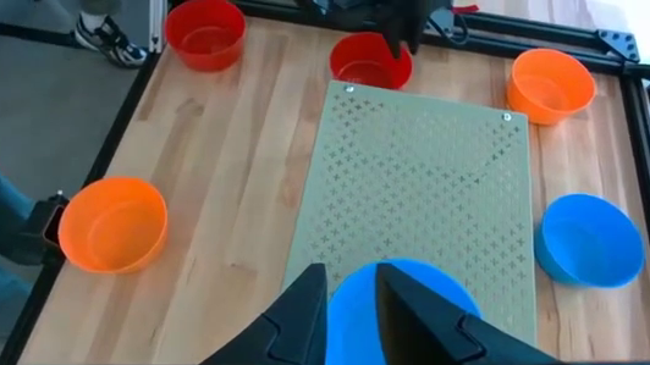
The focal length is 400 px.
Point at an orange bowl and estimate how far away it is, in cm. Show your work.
Location: (113, 221)
Opposite edges: (113, 177), (113, 272)
Size in the image = 272 - 177 = 95 px
True size: about 11.3 cm
Distance = focal length * true size / size in the image = 400 * 11.3 / 95 = 47.6 cm
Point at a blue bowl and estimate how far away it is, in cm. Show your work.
Location: (588, 237)
Opposite edges: (588, 195), (588, 286)
Size in the image = 286 - 195 = 91 px
True size: about 11.2 cm
Distance = focal length * true size / size in the image = 400 * 11.2 / 91 = 49.2 cm
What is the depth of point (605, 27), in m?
0.684
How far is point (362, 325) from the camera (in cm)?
28.2
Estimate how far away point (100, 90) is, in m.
1.574
